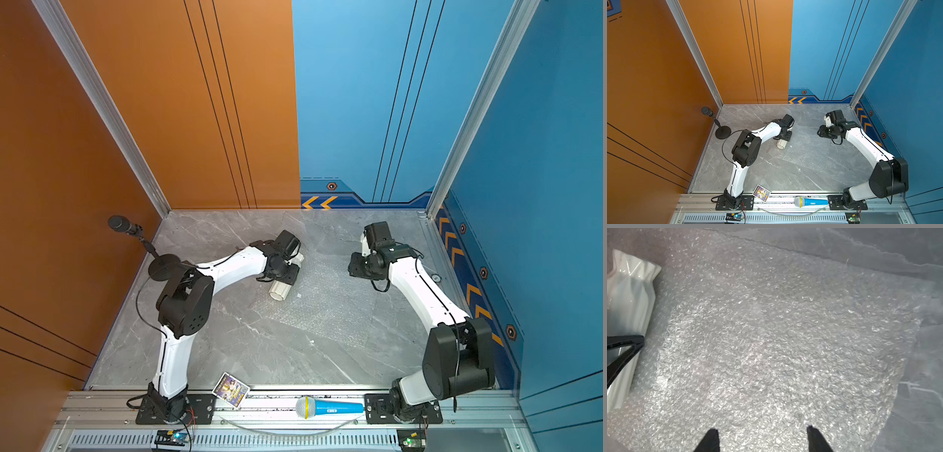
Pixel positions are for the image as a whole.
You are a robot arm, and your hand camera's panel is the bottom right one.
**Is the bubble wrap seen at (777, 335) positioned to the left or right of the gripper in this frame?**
right

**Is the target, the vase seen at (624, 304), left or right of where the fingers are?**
left

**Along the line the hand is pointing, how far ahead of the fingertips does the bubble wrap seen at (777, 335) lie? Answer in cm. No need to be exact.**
14

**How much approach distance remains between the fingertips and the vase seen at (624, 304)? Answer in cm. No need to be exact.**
16

